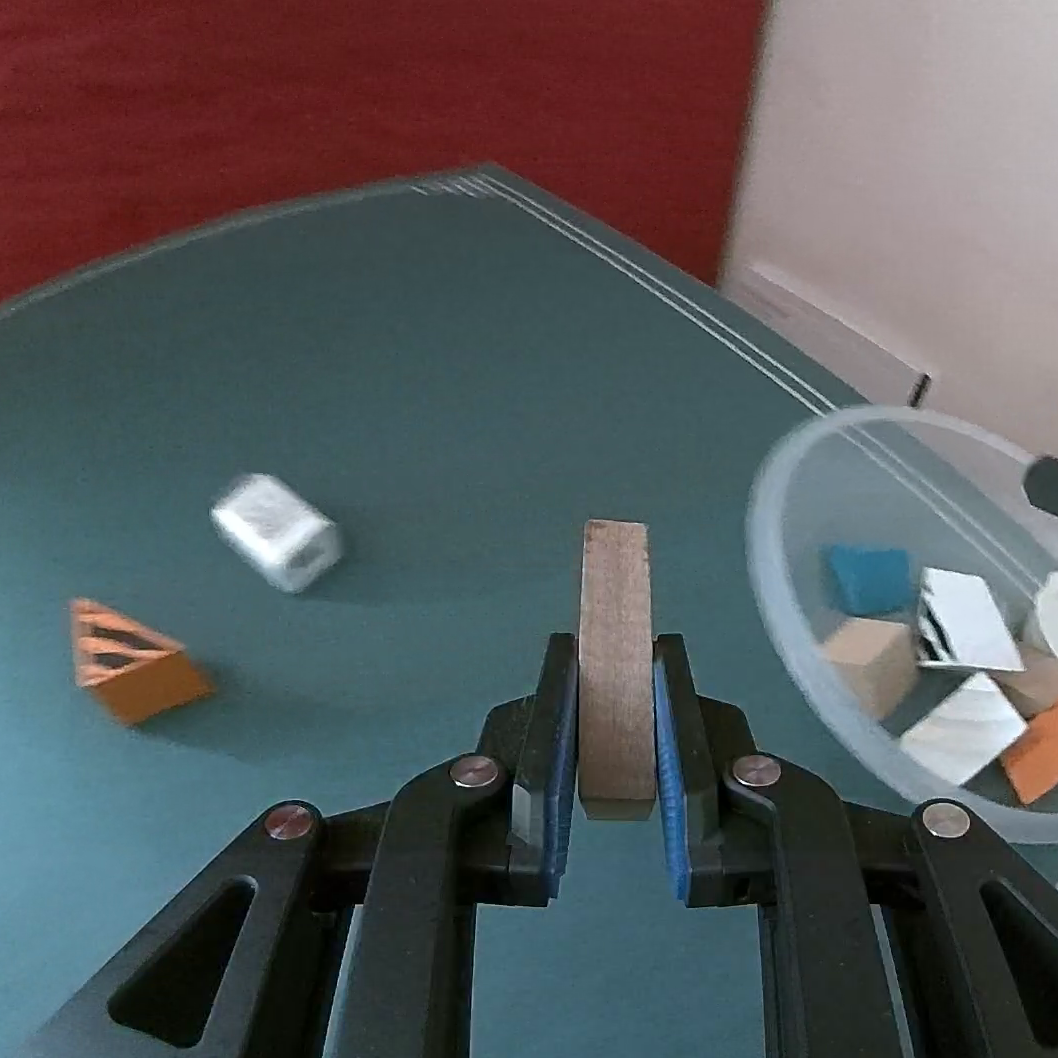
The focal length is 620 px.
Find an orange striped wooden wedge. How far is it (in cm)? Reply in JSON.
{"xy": [132, 664], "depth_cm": 13.8}
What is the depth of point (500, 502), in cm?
25.0
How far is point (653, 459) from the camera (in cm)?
28.1
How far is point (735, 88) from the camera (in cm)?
83.4
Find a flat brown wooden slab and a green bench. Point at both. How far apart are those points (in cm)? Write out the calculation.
Flat brown wooden slab: at (615, 669), depth ≈ 10.9 cm
Green bench: at (440, 389), depth ≈ 29.8 cm
Gap in the image plane ≈ 12.0 cm
Depth gap = 29.8 − 10.9 = 18.9 cm
Distance = √(gap in the image plane² + depth gap²) = √(12.0² + 18.9²) = 22.4 cm
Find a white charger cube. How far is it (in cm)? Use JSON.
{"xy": [277, 537], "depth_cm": 19.2}
